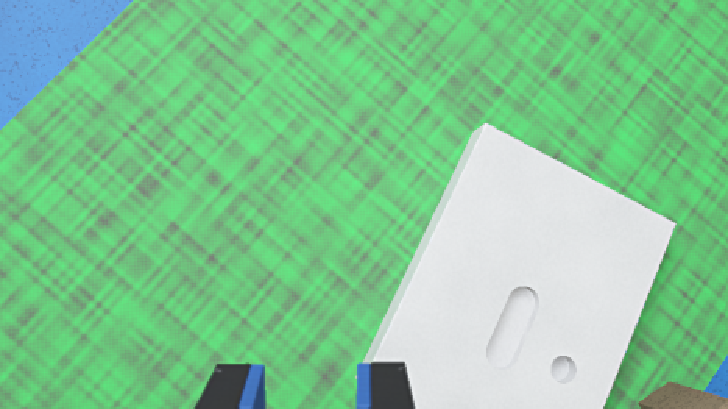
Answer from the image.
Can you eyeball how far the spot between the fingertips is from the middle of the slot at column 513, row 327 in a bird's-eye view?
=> 6.1 centimeters
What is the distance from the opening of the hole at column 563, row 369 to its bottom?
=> 0.5 centimeters
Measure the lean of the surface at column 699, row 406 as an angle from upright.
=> 0 degrees
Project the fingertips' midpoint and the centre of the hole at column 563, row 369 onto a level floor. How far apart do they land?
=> 7.5 centimeters
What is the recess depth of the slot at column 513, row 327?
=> 0.4 centimeters
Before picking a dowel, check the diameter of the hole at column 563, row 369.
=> 0.8 centimeters
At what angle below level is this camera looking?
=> 82 degrees
